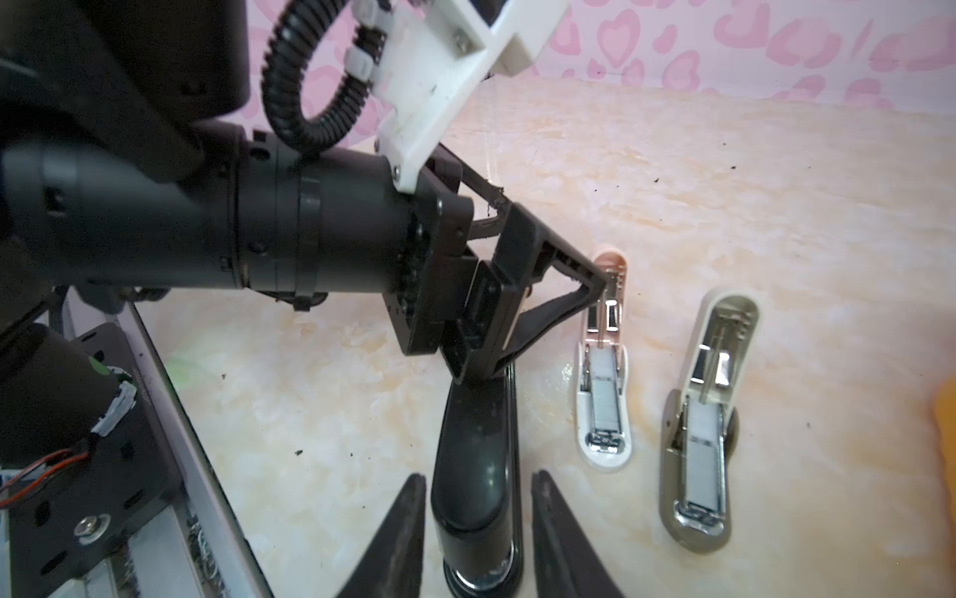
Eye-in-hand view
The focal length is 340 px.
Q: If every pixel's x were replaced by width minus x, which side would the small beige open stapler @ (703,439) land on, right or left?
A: Left.
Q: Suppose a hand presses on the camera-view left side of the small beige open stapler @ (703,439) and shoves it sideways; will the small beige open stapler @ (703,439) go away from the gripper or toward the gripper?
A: Away from the gripper.
